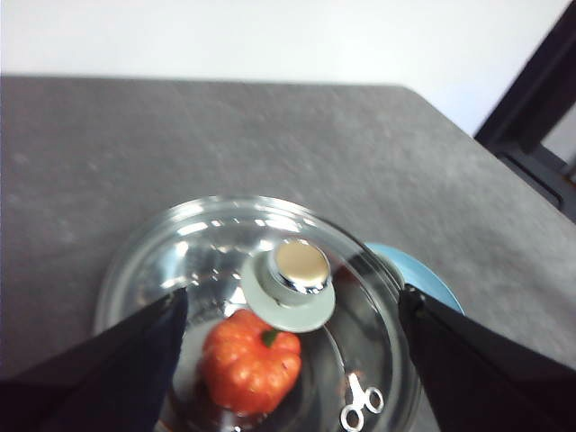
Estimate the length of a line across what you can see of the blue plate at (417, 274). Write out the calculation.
Physical size ≈ 14.5 cm
Edge pixels: (369, 243), (458, 302)
Apparent size = sqrt((458 - 369)^2 + (302 - 243)^2) = 107 px
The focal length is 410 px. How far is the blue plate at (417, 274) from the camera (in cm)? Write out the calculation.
Distance from the camera = focal length * physical size / apparent size = 410 * 14.5 / 107 = 55.6 cm
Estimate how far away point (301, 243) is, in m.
0.286
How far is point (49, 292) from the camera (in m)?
0.402
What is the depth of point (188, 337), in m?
0.383
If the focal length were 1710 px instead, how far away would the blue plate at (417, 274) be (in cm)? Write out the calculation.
Distance from the camera = focal length * physical size / apparent size = 1710 * 14.5 / 107 = 231.7 cm
